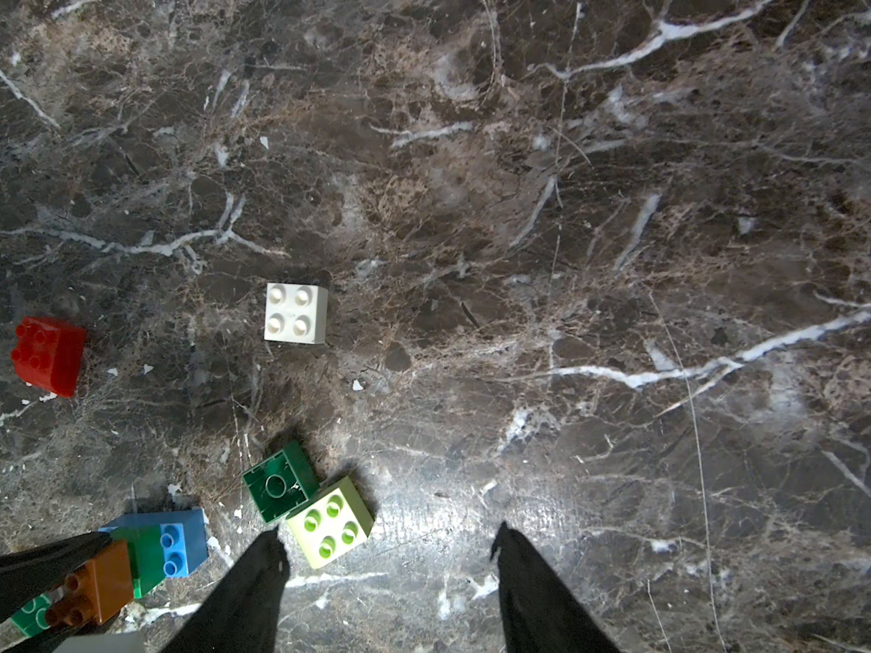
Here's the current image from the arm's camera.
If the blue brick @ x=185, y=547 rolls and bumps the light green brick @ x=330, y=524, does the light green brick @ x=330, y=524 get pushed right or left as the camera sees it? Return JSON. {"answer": "right"}
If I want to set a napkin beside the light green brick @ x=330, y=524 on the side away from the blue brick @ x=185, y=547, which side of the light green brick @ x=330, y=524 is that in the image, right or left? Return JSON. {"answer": "right"}
